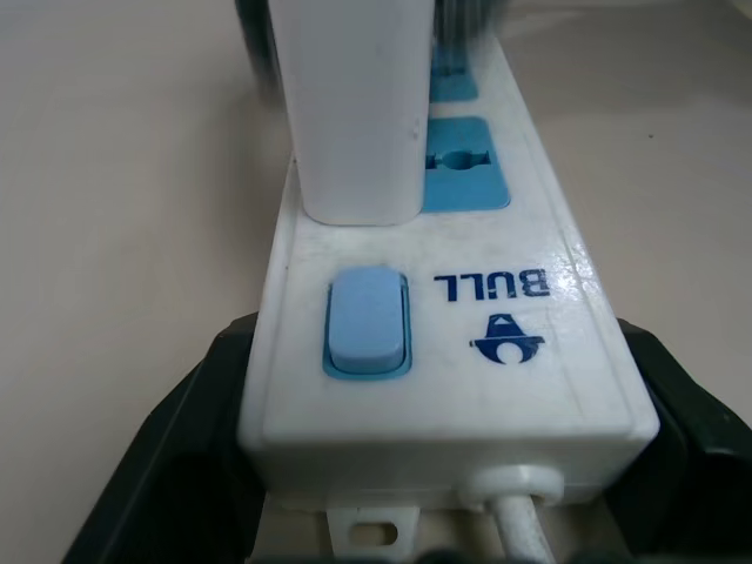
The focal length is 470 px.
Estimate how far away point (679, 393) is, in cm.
6.5
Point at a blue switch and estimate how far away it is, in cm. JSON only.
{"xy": [367, 319], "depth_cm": 6.9}
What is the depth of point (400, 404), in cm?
6.3
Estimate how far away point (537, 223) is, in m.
0.08
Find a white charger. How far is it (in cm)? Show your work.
Location: (351, 106)
Edges: (288, 112), (428, 112)
Span in pixels = 428 − 288 = 140 px
Physical span ≈ 2.2 cm
Distance = focal length × physical span ÷ span in pixels = 470 × 2.2 ÷ 140 = 7.4 cm
